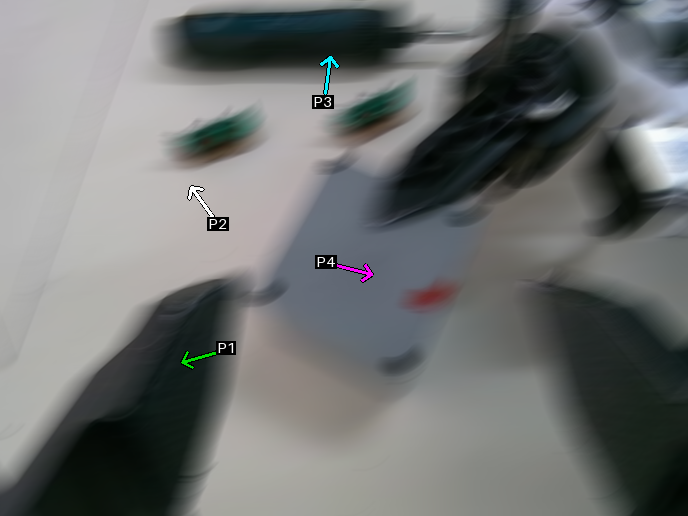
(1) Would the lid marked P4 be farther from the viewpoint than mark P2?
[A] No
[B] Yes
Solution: A
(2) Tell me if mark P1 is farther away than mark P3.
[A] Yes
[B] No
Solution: B
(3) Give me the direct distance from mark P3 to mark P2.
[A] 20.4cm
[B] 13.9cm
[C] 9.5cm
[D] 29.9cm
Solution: B
